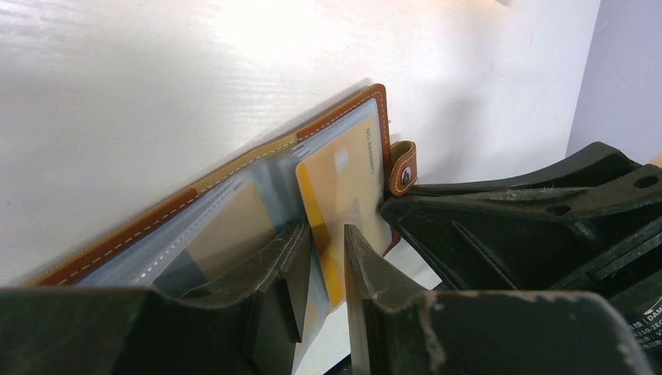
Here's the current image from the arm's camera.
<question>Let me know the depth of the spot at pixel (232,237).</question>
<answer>around 0.125 metres</answer>
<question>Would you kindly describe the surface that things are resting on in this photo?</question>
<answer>They are resting on a smooth, pale white or light grey surface.</answer>
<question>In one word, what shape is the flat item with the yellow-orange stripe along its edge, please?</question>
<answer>Rectangular</answer>
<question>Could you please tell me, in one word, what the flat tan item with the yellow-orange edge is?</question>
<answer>Card</answer>
